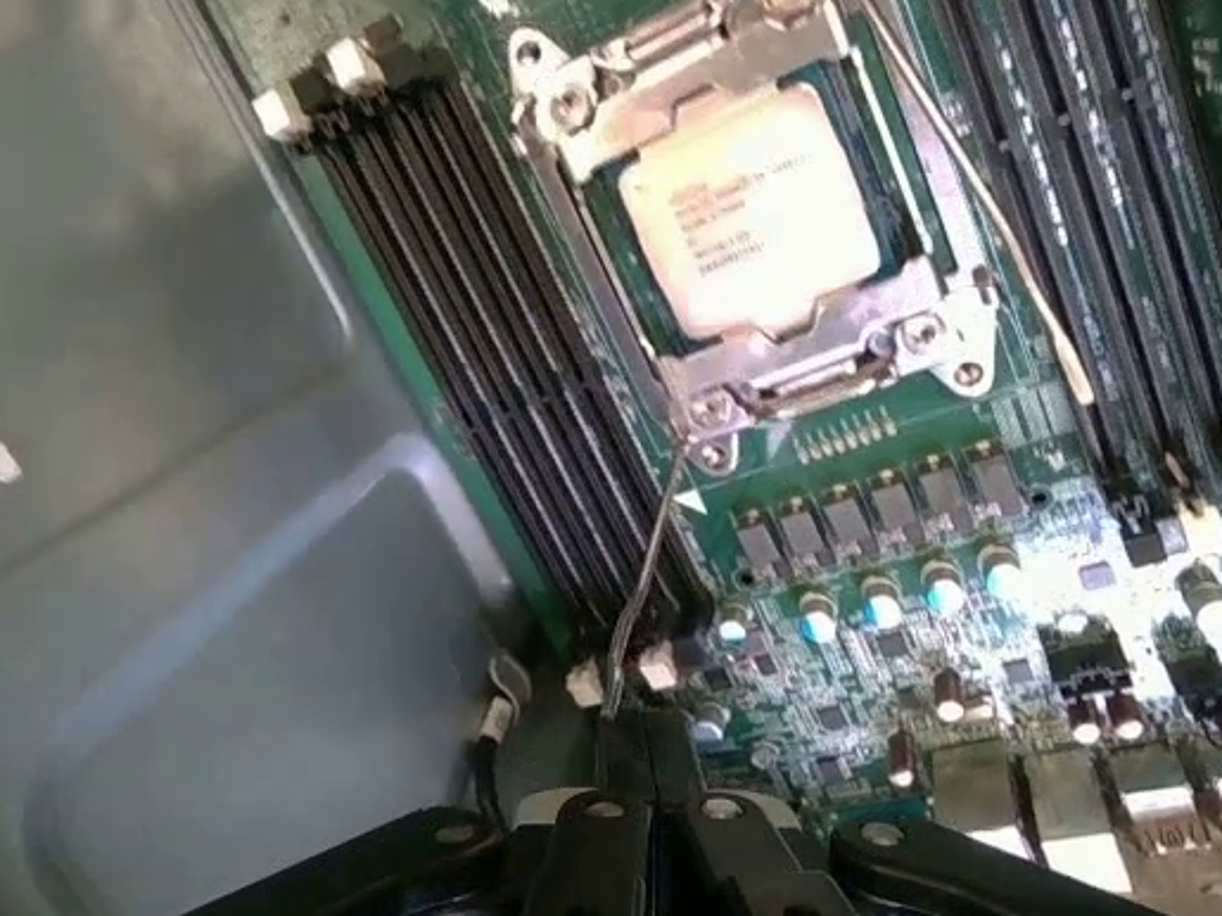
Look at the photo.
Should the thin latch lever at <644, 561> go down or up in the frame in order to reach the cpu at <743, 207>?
Up.
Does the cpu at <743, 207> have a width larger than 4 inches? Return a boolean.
False
